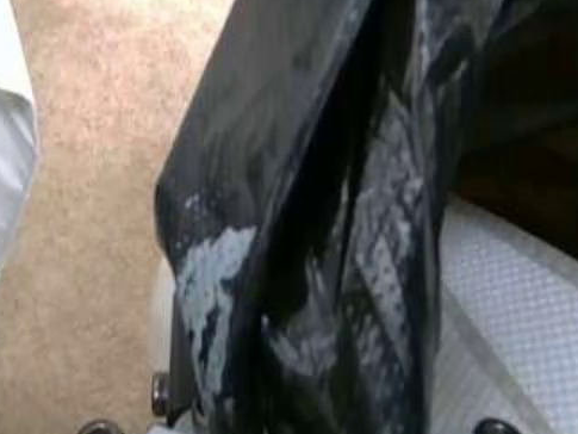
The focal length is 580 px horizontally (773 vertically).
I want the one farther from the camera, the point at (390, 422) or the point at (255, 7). The point at (255, 7) is further.
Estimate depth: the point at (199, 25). About 0.805 metres.
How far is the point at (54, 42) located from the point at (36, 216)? That's roughly 0.231 metres.
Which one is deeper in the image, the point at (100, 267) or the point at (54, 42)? The point at (54, 42) is the farther one.
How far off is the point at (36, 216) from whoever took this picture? Approximately 0.529 metres.
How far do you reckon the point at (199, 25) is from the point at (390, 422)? 0.769 metres
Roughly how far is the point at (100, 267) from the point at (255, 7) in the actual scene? Around 0.450 metres.
